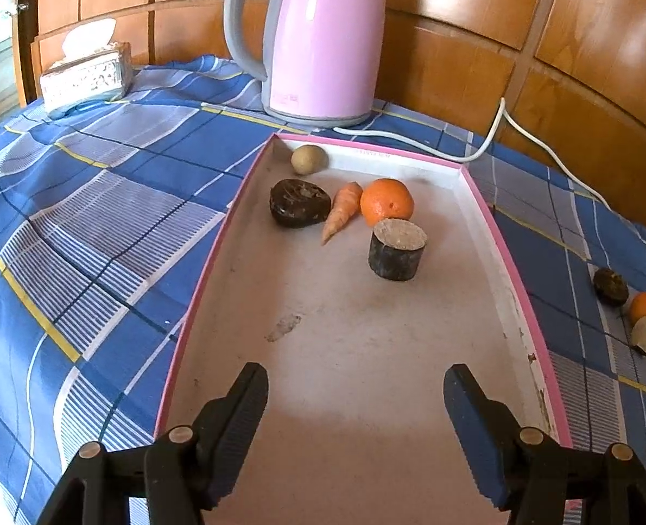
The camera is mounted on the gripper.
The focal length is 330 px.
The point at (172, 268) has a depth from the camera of 20 centimetres.
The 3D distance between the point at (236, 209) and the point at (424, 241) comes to 12 centimetres.
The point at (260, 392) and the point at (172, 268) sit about 14 centimetres from each other.
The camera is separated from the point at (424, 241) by 20 centimetres.
